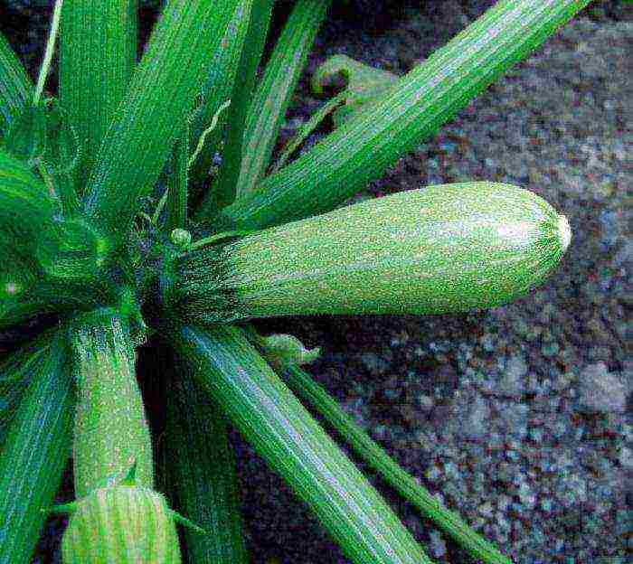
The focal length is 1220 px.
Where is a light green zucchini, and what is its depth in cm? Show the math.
Position in the image: (384, 258)
Edge pixels: (178, 288), (569, 231)
Size in the image = sqrt((569 - 178)^2 + (288 - 231)^2) = 395 px
Actual size: about 16.1 cm
Distance from the camera = focal length * actual size / size in the image = 1220 * 16.1 / 395 = 49.7 cm
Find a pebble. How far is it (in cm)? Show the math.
Position in the image: (601, 390)
Edge pixels: (583, 370), (620, 412)
Size in the image = sqrt((620 - 583)^2 + (412 - 370)^2) = 56 px
Actual size: about 2.9 cm
Distance from the camera = focal length * actual size / size in the image = 1220 * 2.9 / 56 = 63.2 cm
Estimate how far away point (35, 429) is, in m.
0.51
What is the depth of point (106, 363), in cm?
49.4
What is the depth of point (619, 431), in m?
0.62
